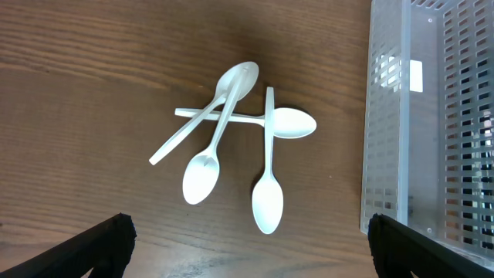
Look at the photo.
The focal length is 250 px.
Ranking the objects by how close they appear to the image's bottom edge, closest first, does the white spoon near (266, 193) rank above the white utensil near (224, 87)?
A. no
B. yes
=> B
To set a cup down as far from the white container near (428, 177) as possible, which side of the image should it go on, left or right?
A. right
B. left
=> B
